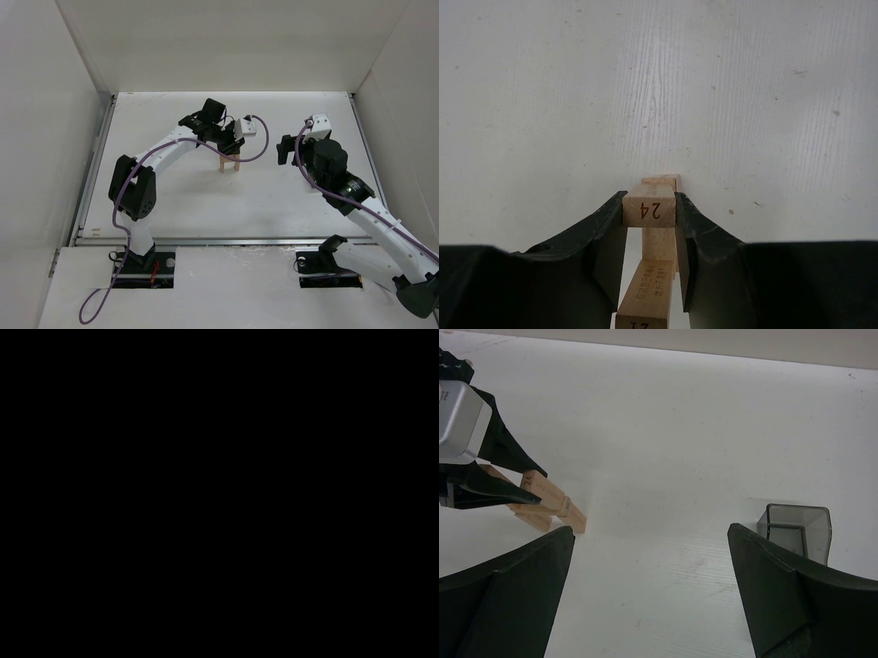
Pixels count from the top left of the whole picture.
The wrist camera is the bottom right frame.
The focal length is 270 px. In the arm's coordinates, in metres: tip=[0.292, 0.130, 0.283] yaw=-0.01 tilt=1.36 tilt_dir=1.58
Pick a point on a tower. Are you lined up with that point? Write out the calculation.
Tower: pixel (549, 507)
Going straight down, the gripper lands at: (669, 595)
Offset right in the picture ≈ -0.143 m
Offset up in the picture ≈ 0.091 m
Picture right, in the arm's axes = (cos(yaw), sin(yaw)) = (cos(-0.01), sin(-0.01)) = (1.000, -0.010)
Picture up, in the arm's axes = (-sin(yaw), cos(yaw)) = (0.010, 1.000)
Move = offset right * picture right + offset up * picture up = -0.143 * (1.000, -0.010) + 0.091 * (0.010, 1.000) = (-0.142, 0.092) m
Target = tip + move = (0.292, 0.130) + (-0.142, 0.092) = (0.150, 0.222) m
Distance to move = sqrt((-0.142)^2 + 0.092^2) = 0.169 m
Lined up (within 0.02 m)? 0.169 >= 0.02, so no
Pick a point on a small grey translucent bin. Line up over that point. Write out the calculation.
Small grey translucent bin: pixel (796, 529)
Going straight down, the gripper lands at: (669, 595)
Offset right in the picture ≈ 0.193 m
Offset up in the picture ≈ 0.091 m
Picture right, in the arm's axes = (cos(yaw), sin(yaw)) = (cos(-0.01), sin(-0.01)) = (1.000, -0.010)
Picture up, in the arm's axes = (-sin(yaw), cos(yaw)) = (0.010, 1.000)
Move = offset right * picture right + offset up * picture up = 0.193 * (1.000, -0.010) + 0.091 * (0.010, 1.000) = (0.194, 0.089) m
Target = tip + move = (0.292, 0.130) + (0.194, 0.089) = (0.486, 0.219) m
Distance to move = sqrt(0.194^2 + 0.089^2) = 0.213 m
Already lined up (within 0.02 m)? 0.213 >= 0.02, so no
